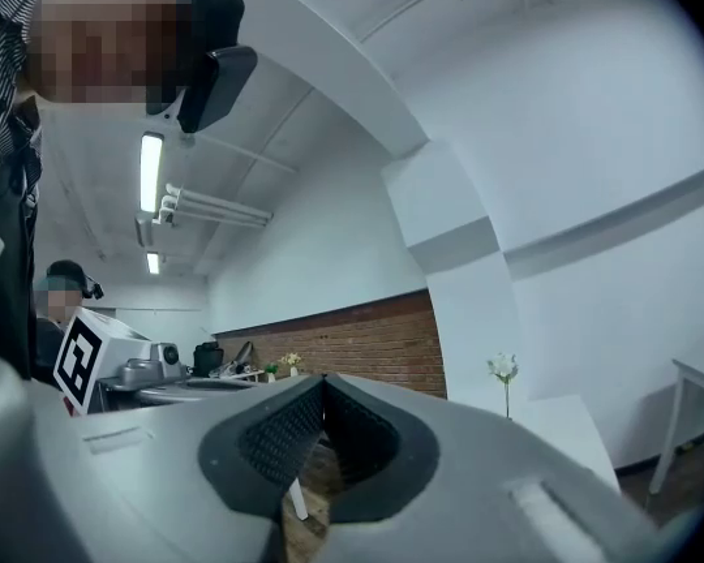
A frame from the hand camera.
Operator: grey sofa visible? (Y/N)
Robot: N
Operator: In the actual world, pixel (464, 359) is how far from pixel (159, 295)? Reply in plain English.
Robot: The real-world distance between pixel (464, 359) and pixel (159, 295) is approximately 6.0m.
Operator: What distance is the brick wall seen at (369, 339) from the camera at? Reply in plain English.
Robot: From where the picture was taken, the brick wall seen at (369, 339) is about 1.5m away.
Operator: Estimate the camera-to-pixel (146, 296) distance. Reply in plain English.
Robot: Pixel (146, 296) lies at roughly 3.3m from the camera.
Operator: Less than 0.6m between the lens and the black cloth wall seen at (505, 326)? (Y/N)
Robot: I can't see the black cloth wall here.
